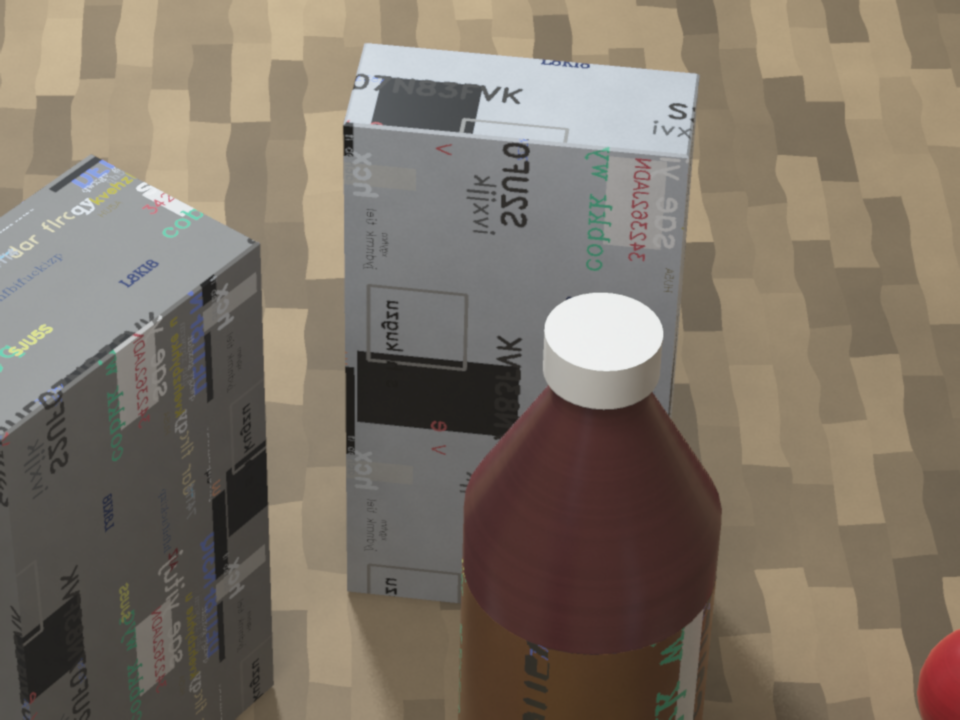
Report the depth value at the box at (483, 268). Use a full sentence.
Answer:
From where the picture was taken, the box at (483, 268) is about 93.7 cm away.
Which of these two is further from the camera: the bottle at (590, 539), the point at (455, 617)? Use a full sentence.
Answer:
In this photo, of the bottle at (590, 539) and the point at (455, 617), the more distant one is the point at (455, 617).
Order the point at (682, 645) and the point at (858, 421) by distance to the camera: which is closest? Use a full sentence.
Answer:
When the point at (682, 645) and the point at (858, 421) are compared by distance to the camera, the closer is the point at (682, 645).
camera to the point at (441, 628) distance pls
Use a full sentence.
Answer:
The estimated depth of the point at (441, 628) from the camera is 102.3 cm.
I'd like the distance from the camera to the point at (480, 449). Use a full sentence.
Answer:
The image puts the point at (480, 449) at a depth of 98.5 cm.
Check: the point at (50, 201) nearer than 39 cm to camera? Yes or no?
Answer:
No
Camera distance of the point at (67, 700)? Use a full sentence.
Answer:
In camera coordinates, the point at (67, 700) has a depth of 90.6 cm.
